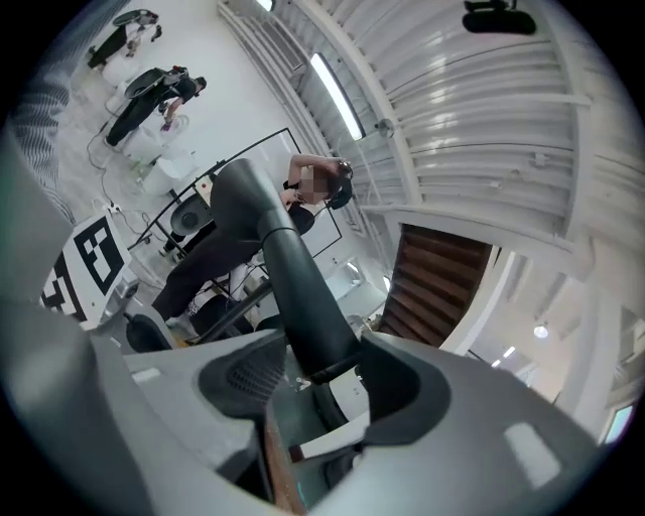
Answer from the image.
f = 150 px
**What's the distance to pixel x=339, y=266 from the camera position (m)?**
3.68 meters

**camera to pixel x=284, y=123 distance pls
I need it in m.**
2.20 meters

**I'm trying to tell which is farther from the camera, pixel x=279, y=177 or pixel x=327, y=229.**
pixel x=327, y=229

